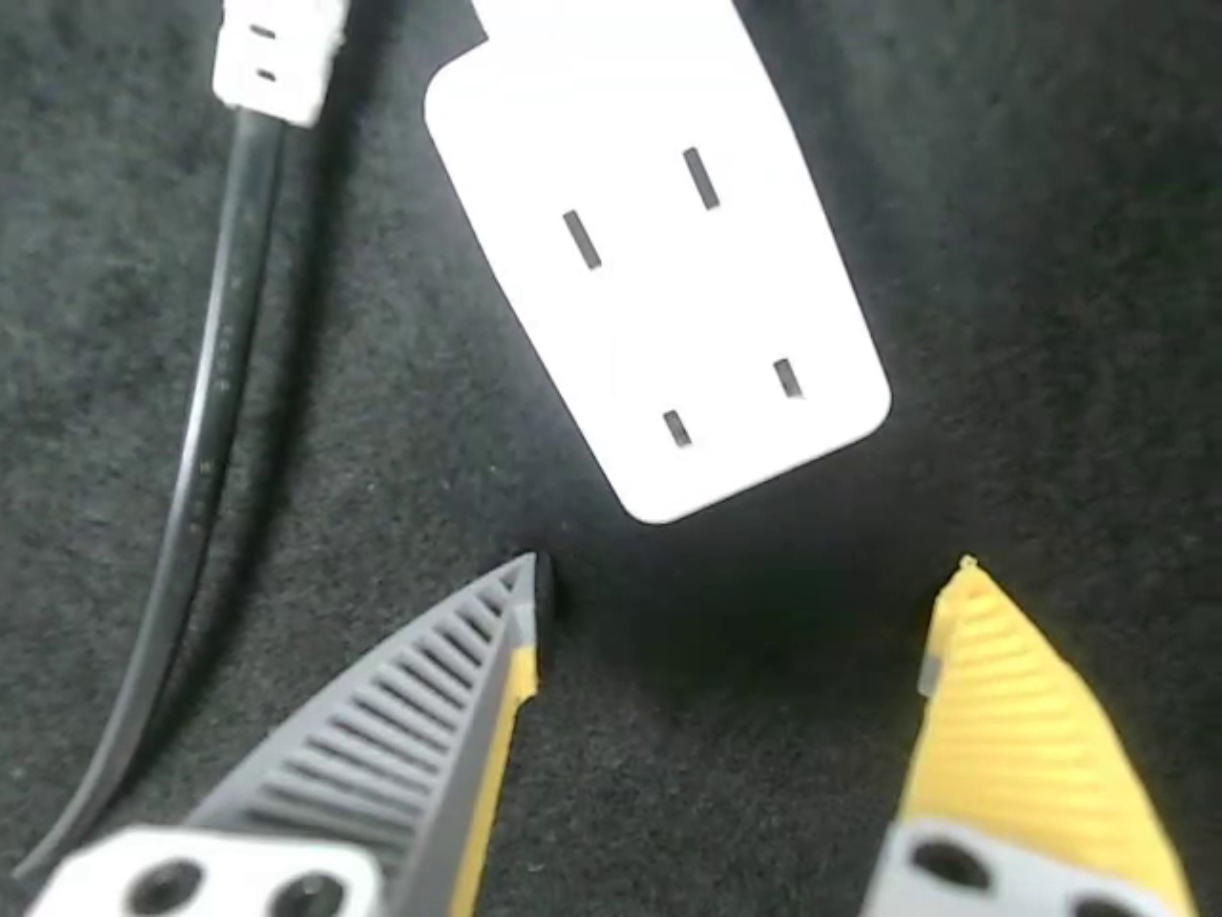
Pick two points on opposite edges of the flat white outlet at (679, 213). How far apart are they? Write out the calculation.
Physical span ≈ 3.0 cm
Endpoints: (504, 293), (803, 158)
Span in pixels = √((803 - 504)² + (293 - 158)²) = 328 px
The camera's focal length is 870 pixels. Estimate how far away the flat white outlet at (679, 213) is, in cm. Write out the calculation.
Distance = focal length · physical span / span in pixels = 870 · 3.0 / 328 = 8.0 cm
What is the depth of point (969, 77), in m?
0.09
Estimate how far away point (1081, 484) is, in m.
0.11
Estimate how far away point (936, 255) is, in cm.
10.0
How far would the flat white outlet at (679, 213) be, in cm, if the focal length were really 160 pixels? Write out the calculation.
Distance = focal length · physical span / span in pixels = 160 · 3.0 / 328 = 1.5 cm
